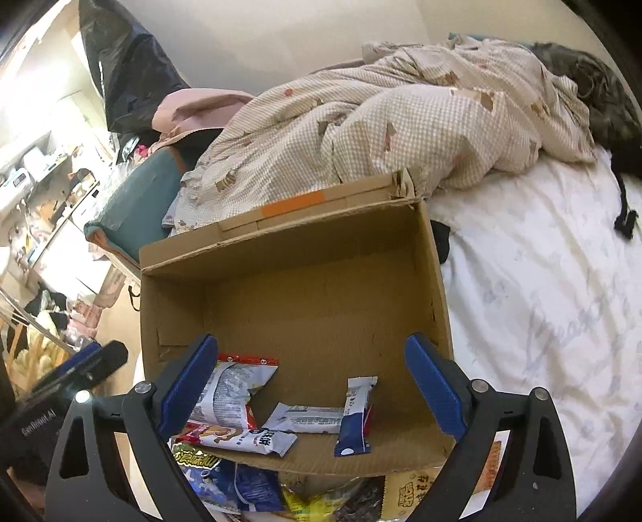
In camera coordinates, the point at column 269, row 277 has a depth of 11 inches.
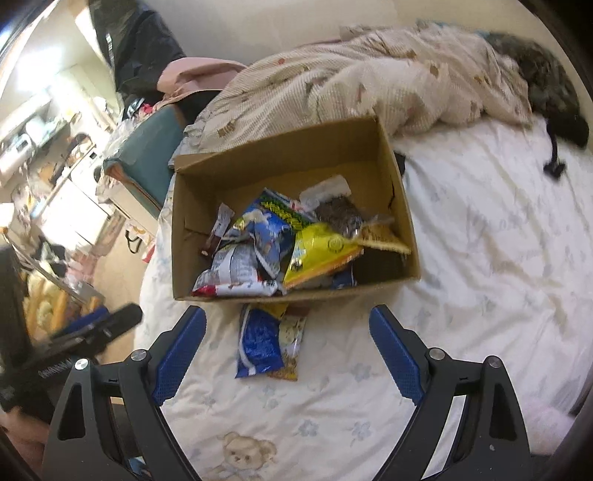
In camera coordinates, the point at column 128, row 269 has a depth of 53 inches.
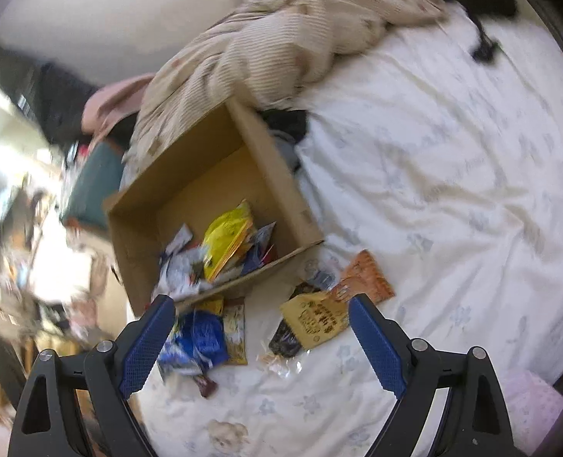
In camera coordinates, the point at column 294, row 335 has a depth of 10 inches.
